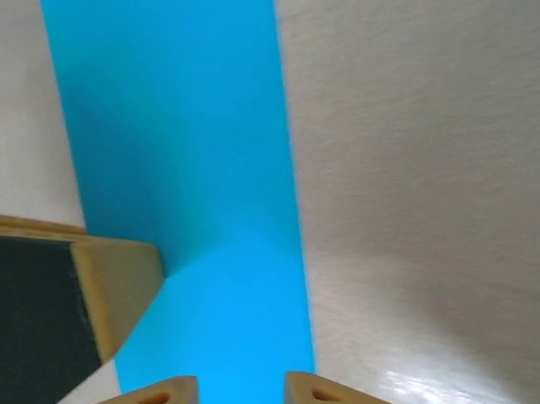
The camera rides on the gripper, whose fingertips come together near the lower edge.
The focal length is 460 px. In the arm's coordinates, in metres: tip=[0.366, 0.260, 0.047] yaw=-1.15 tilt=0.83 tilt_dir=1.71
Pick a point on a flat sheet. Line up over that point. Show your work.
Flat sheet: at (184, 126)
Where the gripper would land: (341, 337)
Offset right in the picture ≈ -0.056 m
Offset up in the picture ≈ 0.051 m
Picture right, in the arm's axes = (cos(yaw), sin(yaw)) = (cos(-1.15), sin(-1.15)) = (0.408, -0.913)
Picture up, in the arm's axes = (-sin(yaw), cos(yaw)) = (0.913, 0.408)
Move = offset right × picture right + offset up × picture up = -0.056 × (0.408, -0.913) + 0.051 × (0.913, 0.408) = (0.024, 0.072) m
Goal = tip + move = (0.366, 0.260) + (0.024, 0.072) = (0.390, 0.332) m
Distance to move = √(0.024² + 0.072²) = 0.076 m
Lined up already (within 0.02 m)? 0.076 ≥ 0.02, so no
